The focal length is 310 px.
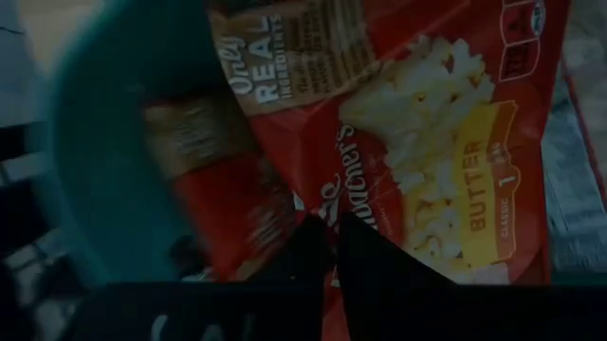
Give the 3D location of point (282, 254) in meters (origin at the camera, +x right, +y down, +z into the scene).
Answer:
(-0.006, 0.019, 0.071)

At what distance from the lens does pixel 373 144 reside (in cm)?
10.3

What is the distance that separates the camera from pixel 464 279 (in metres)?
0.12

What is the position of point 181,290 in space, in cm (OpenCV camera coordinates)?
(-1.4, 1.3, 3.5)

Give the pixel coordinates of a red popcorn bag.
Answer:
[416,142]

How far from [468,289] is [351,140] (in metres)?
0.07

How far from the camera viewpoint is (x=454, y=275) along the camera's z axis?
0.401 ft

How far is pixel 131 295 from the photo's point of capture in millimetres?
34

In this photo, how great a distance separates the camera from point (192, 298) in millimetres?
35

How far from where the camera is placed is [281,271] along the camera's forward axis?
2.48 inches

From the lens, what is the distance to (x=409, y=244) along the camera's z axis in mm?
115

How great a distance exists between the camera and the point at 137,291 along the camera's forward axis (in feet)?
0.11
